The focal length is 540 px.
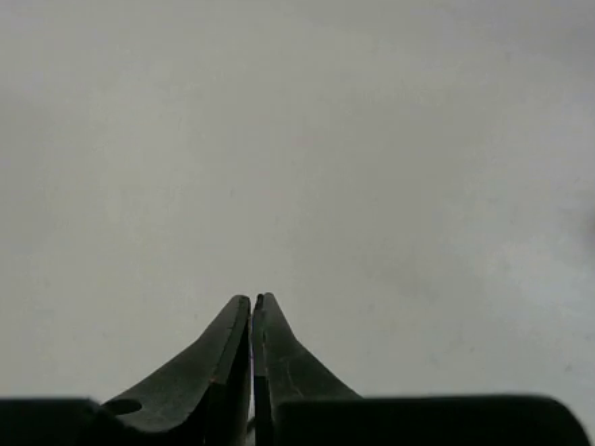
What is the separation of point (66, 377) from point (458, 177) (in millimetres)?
293

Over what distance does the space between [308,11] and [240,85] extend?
0.224 feet

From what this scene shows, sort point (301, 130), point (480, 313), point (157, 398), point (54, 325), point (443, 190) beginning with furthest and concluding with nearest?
point (54, 325) → point (301, 130) → point (443, 190) → point (480, 313) → point (157, 398)

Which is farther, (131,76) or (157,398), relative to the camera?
(131,76)

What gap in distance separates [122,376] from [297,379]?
30.0 centimetres

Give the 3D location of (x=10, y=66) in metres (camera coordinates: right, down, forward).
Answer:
(-0.255, -0.139, 0.461)

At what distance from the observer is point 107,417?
3.4 cm

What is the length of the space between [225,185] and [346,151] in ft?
0.274

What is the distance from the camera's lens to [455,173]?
0.310 meters

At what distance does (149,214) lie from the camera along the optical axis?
0.374 metres

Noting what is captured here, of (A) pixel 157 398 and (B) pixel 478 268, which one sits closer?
(A) pixel 157 398

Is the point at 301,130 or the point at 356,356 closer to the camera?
the point at 356,356

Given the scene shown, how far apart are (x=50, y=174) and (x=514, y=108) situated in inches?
13.29

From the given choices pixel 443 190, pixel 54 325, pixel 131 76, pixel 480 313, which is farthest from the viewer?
pixel 131 76

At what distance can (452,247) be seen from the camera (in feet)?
0.984

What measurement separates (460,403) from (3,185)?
0.472 metres

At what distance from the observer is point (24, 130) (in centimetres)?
43.6

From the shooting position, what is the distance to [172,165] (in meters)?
0.377

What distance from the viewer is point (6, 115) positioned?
0.449m

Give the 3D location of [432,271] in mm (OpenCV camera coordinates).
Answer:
(75, 27, 300)

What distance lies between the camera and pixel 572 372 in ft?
0.871

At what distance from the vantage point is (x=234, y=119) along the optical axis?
1.211 ft

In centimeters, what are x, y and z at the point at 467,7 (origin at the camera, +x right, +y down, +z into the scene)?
(10.4, -13.2, 33.2)
